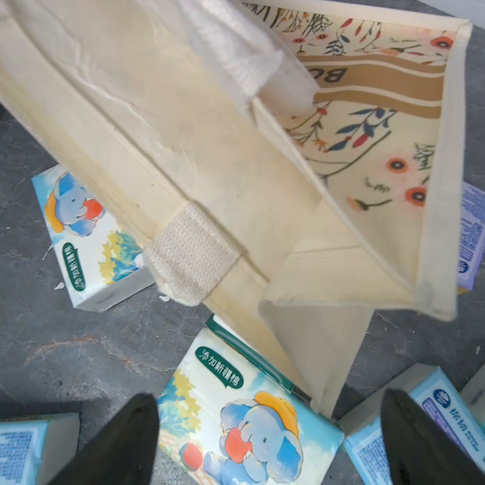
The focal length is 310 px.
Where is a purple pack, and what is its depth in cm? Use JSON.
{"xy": [476, 231], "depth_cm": 28.2}
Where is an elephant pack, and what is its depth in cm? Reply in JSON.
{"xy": [246, 428], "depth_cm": 24.2}
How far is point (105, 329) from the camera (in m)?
0.325
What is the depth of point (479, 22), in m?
0.456
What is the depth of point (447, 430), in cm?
23.6
